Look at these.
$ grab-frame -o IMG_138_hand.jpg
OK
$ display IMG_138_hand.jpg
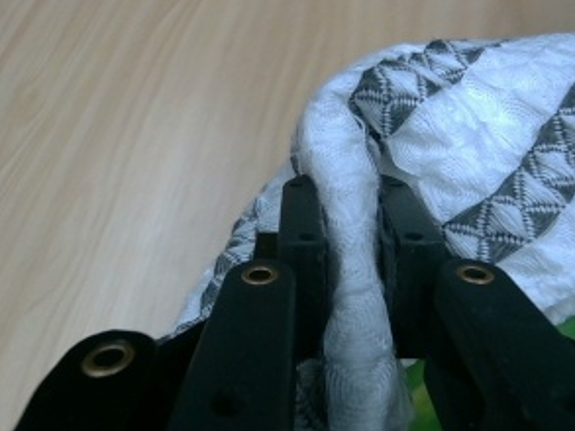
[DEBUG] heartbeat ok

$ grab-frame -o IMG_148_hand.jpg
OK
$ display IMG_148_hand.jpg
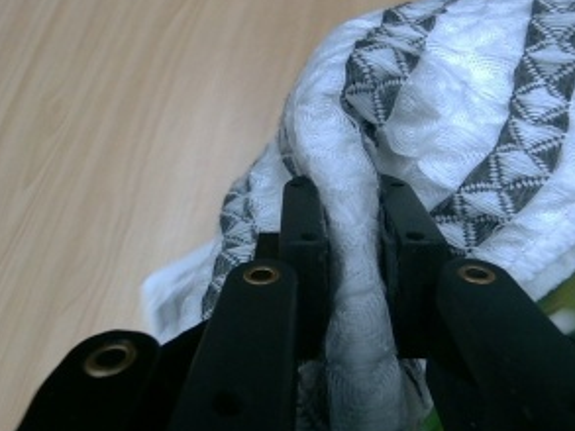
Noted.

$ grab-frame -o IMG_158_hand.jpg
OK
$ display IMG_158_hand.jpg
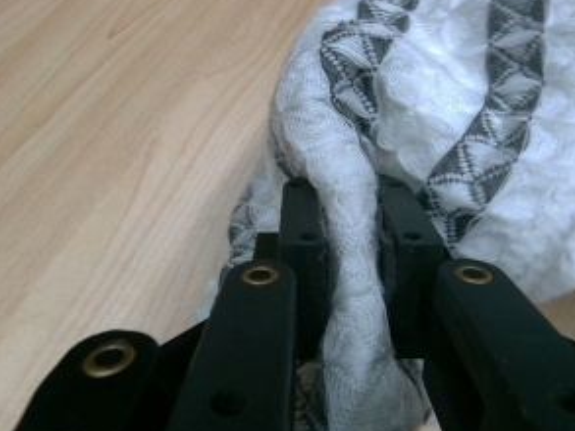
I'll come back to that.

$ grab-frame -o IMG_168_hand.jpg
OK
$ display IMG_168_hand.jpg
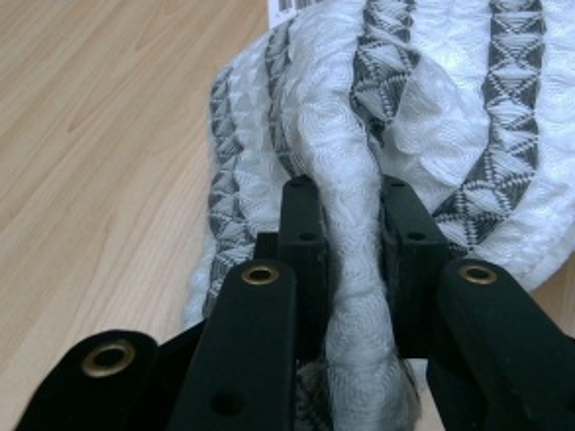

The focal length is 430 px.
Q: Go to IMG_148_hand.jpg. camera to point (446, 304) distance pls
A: 7.0 cm
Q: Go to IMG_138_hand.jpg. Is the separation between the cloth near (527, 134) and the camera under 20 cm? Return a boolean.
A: True
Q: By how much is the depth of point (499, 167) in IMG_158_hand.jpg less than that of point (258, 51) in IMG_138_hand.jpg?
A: 18.0 cm
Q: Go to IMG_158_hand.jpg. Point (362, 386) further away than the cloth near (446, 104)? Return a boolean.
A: False
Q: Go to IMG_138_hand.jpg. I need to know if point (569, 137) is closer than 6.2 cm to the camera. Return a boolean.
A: False
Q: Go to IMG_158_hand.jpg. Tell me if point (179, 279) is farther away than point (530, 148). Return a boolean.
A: True
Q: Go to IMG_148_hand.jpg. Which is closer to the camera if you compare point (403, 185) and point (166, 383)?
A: Point (166, 383)
